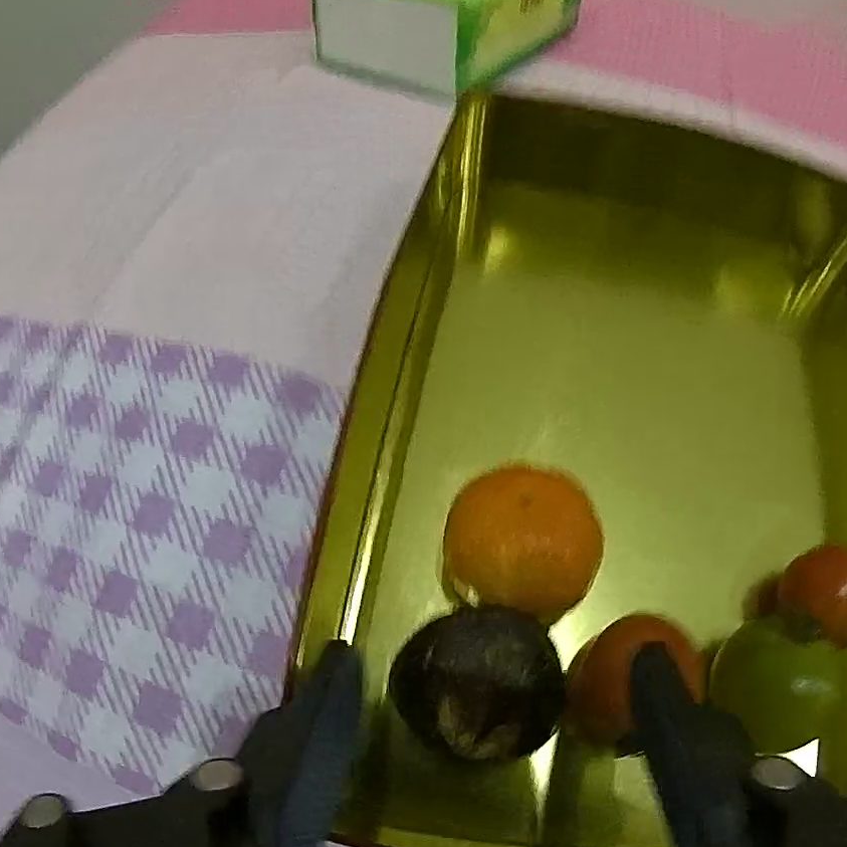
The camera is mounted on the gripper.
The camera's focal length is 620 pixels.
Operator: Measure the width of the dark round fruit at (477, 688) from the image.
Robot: 4.0 centimeters
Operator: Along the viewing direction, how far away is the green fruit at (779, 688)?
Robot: 13.5 centimeters
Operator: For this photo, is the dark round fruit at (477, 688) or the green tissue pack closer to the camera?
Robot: The dark round fruit
